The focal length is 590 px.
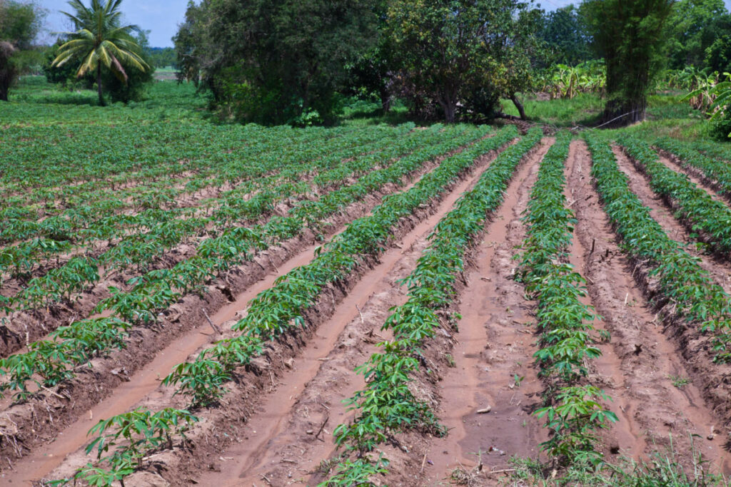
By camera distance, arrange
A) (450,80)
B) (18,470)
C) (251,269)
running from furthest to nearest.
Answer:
(450,80) > (251,269) > (18,470)

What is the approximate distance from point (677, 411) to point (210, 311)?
17.8 ft

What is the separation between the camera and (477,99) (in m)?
35.0

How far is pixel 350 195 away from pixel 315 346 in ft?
21.5

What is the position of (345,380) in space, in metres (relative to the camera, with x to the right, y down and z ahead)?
(-0.20, 1.39, 5.92)

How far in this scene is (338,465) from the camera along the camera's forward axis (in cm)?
444

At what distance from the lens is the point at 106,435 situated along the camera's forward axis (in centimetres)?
477

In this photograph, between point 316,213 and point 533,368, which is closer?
point 533,368

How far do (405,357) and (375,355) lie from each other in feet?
1.04

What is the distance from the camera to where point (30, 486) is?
14.4 ft

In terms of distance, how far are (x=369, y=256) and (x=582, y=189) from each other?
8.49m

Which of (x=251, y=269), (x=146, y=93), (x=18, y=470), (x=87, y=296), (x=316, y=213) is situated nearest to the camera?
(x=18, y=470)

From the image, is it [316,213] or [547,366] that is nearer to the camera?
[547,366]

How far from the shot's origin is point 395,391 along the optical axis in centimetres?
482

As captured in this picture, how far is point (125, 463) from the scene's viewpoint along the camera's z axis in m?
4.10

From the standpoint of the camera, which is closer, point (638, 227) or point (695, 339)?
point (695, 339)

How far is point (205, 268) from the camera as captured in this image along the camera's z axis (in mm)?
7883

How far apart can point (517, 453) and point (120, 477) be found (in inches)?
119

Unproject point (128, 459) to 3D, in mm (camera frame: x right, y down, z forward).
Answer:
(-1667, 1519, 4109)

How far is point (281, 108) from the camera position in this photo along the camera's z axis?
33.1 m

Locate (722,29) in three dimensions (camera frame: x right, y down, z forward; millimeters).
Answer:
(28291, -16958, 46344)

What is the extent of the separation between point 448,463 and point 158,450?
2.28 meters

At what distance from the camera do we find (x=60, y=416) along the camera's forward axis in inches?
204
